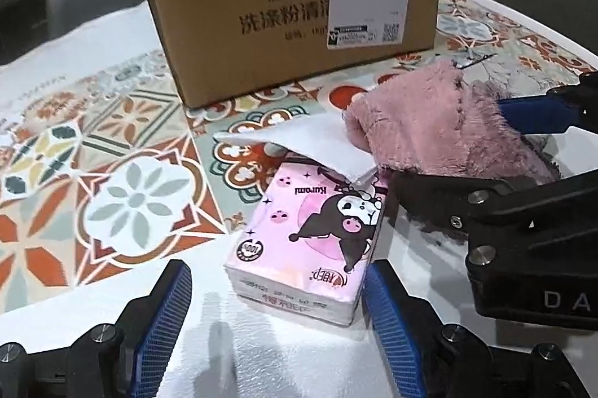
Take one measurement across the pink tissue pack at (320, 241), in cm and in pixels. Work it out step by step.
Physical span ≈ 4.9 cm
Endpoints: (250, 220), (369, 256)
Span in pixels = sqrt((369 - 250)^2 + (256 - 220)^2) = 124 px
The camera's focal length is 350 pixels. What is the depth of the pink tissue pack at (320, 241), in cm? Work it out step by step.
Depth = focal length * physical span / span in pixels = 350 * 4.9 / 124 = 13.8 cm
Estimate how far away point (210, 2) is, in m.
0.199
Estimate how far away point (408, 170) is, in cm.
13.2
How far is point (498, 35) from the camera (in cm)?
31.4
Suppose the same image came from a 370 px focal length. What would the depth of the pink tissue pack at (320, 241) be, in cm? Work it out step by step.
Depth = focal length * physical span / span in pixels = 370 * 4.9 / 124 = 14.6 cm
